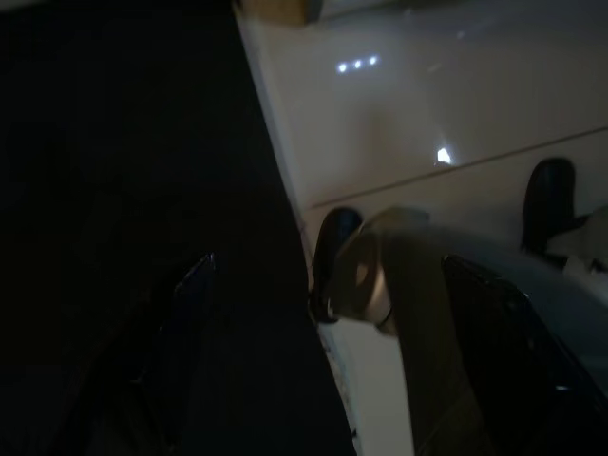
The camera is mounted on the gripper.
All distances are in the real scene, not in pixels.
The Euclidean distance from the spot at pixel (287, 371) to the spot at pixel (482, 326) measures 54.7 centimetres.
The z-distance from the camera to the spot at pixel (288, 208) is 57.0 centimetres.
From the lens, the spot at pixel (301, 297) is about 58.3 centimetres away.
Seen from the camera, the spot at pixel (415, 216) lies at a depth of 30.2 centimetres.
